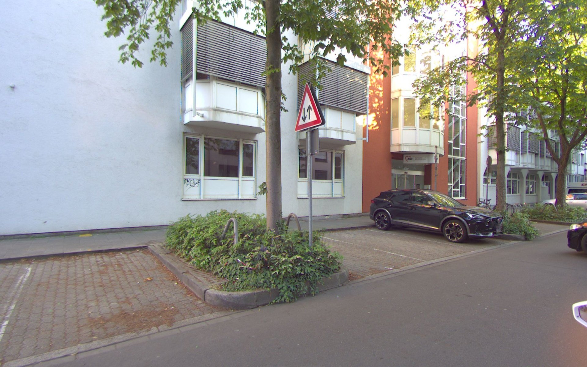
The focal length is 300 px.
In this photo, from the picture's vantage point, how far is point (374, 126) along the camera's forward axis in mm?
15931

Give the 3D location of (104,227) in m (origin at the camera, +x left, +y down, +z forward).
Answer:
(5.41, 1.14, 8.50)

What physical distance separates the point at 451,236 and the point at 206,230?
7471 mm

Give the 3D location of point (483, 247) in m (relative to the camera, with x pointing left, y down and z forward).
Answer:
(-5.00, 1.59, 8.03)

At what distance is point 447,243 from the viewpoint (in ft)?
27.8

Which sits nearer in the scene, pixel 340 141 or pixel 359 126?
pixel 340 141

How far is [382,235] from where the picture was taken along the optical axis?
9486mm

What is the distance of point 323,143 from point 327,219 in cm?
325

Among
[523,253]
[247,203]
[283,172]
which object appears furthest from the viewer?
[283,172]

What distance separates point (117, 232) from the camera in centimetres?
850

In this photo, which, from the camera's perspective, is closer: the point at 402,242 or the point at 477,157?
the point at 402,242

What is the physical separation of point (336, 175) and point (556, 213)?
35.8 ft

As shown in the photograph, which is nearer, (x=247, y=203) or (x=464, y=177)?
(x=247, y=203)

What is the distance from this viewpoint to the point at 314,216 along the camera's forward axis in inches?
519

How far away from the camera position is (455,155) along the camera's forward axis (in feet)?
70.5

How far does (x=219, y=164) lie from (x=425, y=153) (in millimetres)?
11303

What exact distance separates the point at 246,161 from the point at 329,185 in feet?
12.9

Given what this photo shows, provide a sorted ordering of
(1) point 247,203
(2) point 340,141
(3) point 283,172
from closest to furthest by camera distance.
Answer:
(1) point 247,203
(3) point 283,172
(2) point 340,141

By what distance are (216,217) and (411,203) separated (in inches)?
276

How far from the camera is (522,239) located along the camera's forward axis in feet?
31.9

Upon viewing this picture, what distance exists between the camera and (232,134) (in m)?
10.8

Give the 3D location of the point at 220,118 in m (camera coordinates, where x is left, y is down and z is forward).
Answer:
(2.31, -2.00, 9.28)

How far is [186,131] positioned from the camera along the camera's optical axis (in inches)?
388
